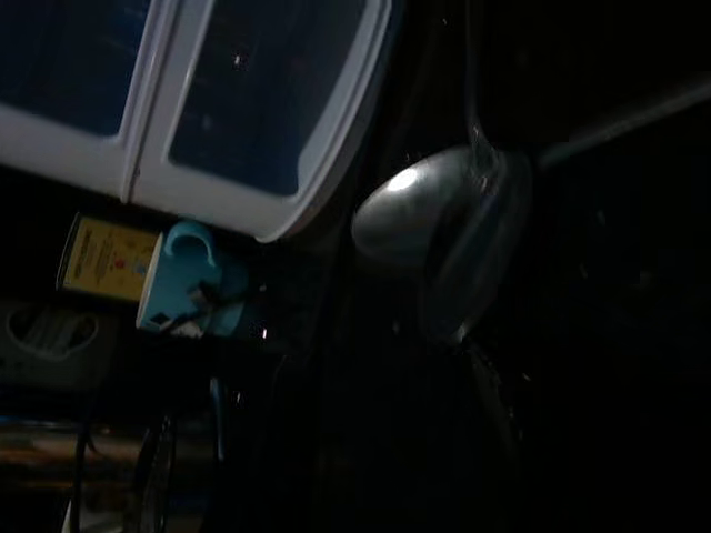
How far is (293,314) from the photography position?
0.308 m

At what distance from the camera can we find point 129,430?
45.3cm

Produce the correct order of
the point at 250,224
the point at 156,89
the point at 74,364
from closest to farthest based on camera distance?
the point at 156,89
the point at 250,224
the point at 74,364

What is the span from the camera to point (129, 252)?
0.458 meters

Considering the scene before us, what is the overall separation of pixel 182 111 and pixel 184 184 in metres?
0.056

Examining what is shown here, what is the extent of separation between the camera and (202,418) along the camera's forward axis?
37.5cm

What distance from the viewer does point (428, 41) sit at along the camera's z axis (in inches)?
8.92

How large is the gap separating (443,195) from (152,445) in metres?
0.363

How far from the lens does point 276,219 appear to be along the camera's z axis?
0.322 metres

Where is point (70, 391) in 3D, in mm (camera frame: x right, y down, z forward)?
(-281, 121, 437)

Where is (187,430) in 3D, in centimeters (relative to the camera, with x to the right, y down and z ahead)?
(-14.0, 13.3, 36.7)

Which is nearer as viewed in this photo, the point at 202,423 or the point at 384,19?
the point at 384,19

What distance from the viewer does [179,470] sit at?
351 mm

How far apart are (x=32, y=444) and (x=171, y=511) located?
18.7cm

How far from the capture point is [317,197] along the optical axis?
0.979 feet

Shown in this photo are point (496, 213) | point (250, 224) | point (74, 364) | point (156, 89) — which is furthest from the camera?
point (74, 364)

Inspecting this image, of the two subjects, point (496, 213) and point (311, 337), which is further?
point (311, 337)

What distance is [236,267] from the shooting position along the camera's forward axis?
403 millimetres

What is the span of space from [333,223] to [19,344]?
363 mm

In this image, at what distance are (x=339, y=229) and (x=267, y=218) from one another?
2.87 inches

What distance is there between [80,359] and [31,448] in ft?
0.292

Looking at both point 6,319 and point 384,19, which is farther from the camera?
point 6,319

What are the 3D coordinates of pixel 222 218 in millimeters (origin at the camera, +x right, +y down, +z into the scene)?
(-98, -35, 324)
